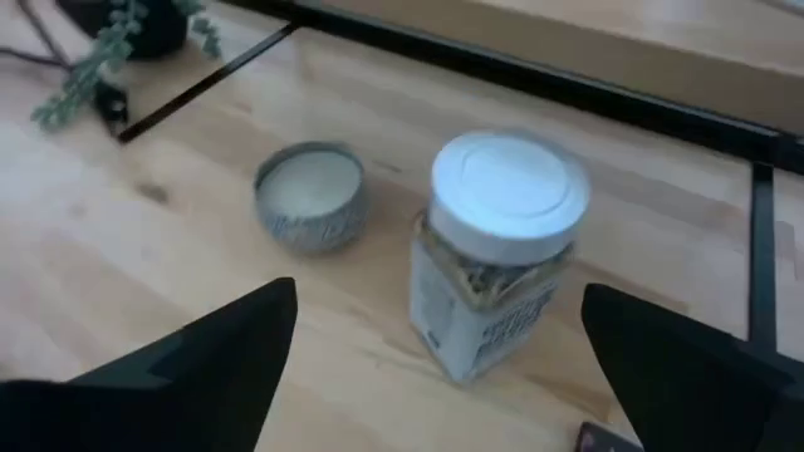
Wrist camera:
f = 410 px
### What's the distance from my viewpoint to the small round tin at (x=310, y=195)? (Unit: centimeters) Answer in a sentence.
The small round tin at (x=310, y=195) is at a depth of 21.3 centimeters.

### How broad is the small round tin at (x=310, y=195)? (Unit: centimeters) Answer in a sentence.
The small round tin at (x=310, y=195) is approximately 5.6 centimeters in width.

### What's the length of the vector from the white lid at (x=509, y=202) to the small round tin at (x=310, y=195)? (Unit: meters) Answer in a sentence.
The straight-line distance between the white lid at (x=509, y=202) and the small round tin at (x=310, y=195) is 0.130 meters.

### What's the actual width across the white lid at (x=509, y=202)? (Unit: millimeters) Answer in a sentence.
From the image, the width of the white lid at (x=509, y=202) is estimated at 41 millimeters.

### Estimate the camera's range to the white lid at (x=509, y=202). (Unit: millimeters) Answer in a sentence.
The z-distance from the camera to the white lid at (x=509, y=202) is 109 millimeters.

